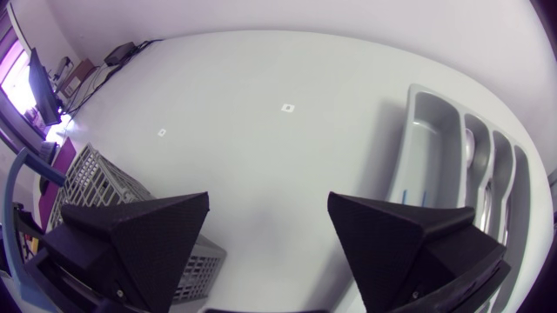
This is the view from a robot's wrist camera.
In the comparison between the spot at pixel (x=249, y=291) and the spot at pixel (x=104, y=180), the closer to the camera is the spot at pixel (x=104, y=180).
In the comparison between the spot at pixel (x=222, y=32) and the spot at pixel (x=377, y=60), the closer to the camera is the spot at pixel (x=377, y=60).
In the comparison between the spot at pixel (x=117, y=78) and the spot at pixel (x=312, y=163), the closer to the camera is the spot at pixel (x=312, y=163).
